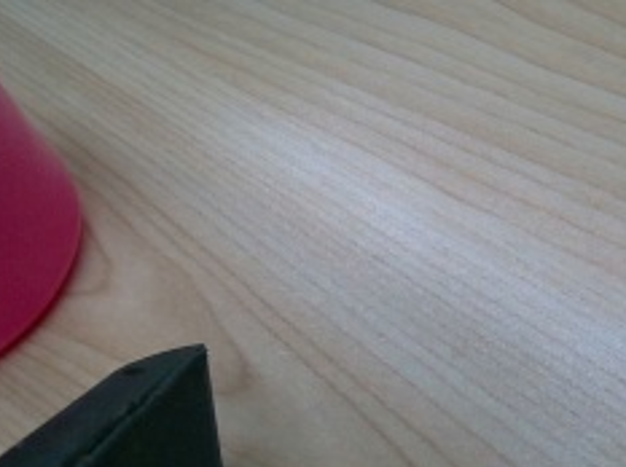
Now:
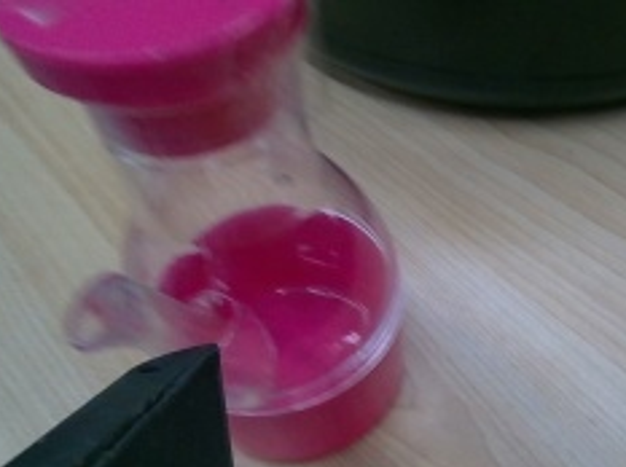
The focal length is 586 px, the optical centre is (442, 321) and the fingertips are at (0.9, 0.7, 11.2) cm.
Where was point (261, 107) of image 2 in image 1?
out of view
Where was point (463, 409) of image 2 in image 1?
[183, 278]
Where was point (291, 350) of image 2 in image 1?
out of view
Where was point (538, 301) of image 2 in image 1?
[298, 114]
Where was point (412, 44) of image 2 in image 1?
out of view
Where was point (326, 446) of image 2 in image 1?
out of view
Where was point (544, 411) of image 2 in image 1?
[307, 259]
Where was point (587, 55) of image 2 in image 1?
out of view
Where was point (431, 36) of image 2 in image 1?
out of view
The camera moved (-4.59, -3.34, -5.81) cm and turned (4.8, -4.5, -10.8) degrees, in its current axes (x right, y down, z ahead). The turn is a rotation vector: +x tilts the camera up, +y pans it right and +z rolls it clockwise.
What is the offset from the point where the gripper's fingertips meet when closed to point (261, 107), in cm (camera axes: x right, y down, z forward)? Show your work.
In image 1: out of view, so can't triangulate
Estimated depth ≈ 10.8 cm
Right of the camera = (x − centre x) × depth / focal length = (261 − 442) × 10.8 / 586 = -3.3 cm
Down from the camera = (y − centre y) × depth / focal length = (107 − 321) × 10.8 / 586 = -3.9 cm
From the fingertips = (right, down, depth) − fingertips = (-3.3, -3.9, 10.8) − (0.9, 0.7, 11.2) = (-4.2, -4.6, -0.4) cm
Between the fingers? no
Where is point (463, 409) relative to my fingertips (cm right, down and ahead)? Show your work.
In image 1: (183, 278)
Lens distortion: small
Corrected for the turn = (183, 278) rotated by (-4.8, 4.5, 10.8) degrees = (245, 286)
Disparity in x = 245 − 463 = -218 px
Pixels from centre = 245 − 442 = -197 px
Depth = (focal length × move right − pixels from centre × move ahead) / disparity = (586 × (-4.59) − (-197) × (-5.81)) / (-218) = (-2689.74 − 1144.57) / (-218) = -3834.31 / (-218) = 17.6 cm
Right of the camera = (x − centre x) × depth / focal length = (463 − 442) × 17.6 / 586 = 0.6 cm
Down from the camera = (y − centre y) × depth / focal length = (409 − 321) × 17.6 / 586 = 2.6 cm
From the fingertips = (right, down, depth) − fingertips = (0.6, 2.6, 17.6) − (0.9, 0.7, 11.2) = (-0.3, 1.9, 6.4) cm
Between the fingers? no
